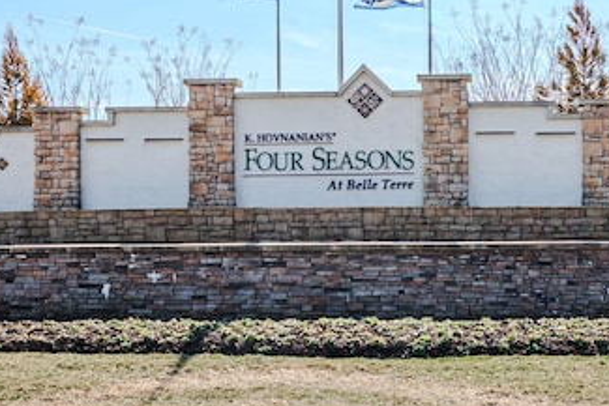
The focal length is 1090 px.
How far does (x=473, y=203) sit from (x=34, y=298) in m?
8.08

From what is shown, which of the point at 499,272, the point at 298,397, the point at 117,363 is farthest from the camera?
the point at 499,272

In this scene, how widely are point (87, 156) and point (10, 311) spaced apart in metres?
4.14

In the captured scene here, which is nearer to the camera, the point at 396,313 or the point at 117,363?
the point at 117,363

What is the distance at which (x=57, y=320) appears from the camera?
17.7 meters

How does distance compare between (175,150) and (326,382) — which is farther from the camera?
(175,150)

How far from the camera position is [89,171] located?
21252mm

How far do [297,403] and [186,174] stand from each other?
9.70m

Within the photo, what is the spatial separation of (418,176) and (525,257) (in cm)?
363

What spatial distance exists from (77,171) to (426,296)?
7648 mm

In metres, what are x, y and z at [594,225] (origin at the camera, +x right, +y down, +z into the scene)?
(5.36, 0.42, 20.09)

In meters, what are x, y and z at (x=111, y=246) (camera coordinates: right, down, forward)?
(-3.17, 0.70, 18.12)

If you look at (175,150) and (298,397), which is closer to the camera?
(298,397)

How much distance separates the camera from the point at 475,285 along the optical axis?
17.4 m

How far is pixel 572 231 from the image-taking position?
20088mm

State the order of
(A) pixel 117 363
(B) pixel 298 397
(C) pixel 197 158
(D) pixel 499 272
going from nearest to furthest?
(B) pixel 298 397, (A) pixel 117 363, (D) pixel 499 272, (C) pixel 197 158

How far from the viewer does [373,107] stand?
2063 cm

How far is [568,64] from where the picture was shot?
118 ft

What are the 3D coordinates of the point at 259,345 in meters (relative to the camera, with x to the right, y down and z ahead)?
(-0.61, 1.93, 15.01)

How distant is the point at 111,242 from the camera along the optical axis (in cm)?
2080

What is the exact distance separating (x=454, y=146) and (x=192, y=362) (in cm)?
800

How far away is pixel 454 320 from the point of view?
16.9 meters

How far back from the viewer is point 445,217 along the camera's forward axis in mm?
20265
